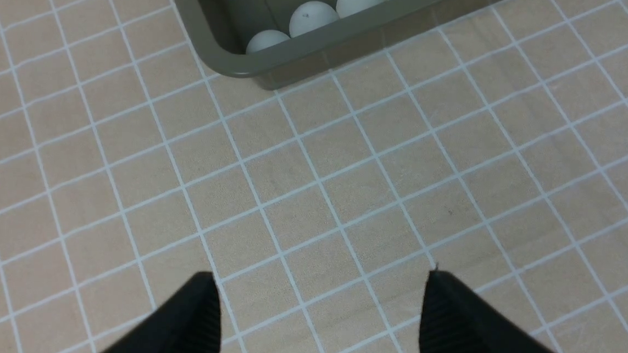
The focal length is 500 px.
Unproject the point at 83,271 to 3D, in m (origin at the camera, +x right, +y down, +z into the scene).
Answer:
(-0.165, 0.068, 0.354)

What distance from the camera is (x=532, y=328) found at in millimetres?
331

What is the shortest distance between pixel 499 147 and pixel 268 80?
0.587 ft

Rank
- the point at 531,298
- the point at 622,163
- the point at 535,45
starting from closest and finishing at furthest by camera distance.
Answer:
the point at 531,298 → the point at 622,163 → the point at 535,45

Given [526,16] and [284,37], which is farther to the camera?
[526,16]

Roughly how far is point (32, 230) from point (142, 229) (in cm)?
8.2

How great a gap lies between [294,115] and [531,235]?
19.4cm

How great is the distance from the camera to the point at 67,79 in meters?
0.406

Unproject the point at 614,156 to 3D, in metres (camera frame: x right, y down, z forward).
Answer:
(0.220, -0.014, 0.367)

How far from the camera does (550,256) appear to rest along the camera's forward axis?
1.134ft

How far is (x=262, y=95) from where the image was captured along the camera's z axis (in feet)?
1.295

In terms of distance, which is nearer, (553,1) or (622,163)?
(622,163)

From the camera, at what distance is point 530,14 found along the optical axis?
0.409m

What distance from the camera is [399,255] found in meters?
0.350

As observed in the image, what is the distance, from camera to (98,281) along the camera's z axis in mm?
351

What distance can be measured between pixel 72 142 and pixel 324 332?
0.242 meters

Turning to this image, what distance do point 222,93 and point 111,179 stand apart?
4.25 inches

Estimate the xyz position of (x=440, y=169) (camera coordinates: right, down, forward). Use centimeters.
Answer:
(9.4, -0.5, 36.9)

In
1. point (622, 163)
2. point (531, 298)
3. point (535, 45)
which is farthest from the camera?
point (535, 45)

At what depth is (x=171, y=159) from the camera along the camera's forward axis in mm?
380

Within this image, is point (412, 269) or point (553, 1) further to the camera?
point (553, 1)

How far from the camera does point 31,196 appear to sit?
37.4 centimetres

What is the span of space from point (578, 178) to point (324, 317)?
208 millimetres
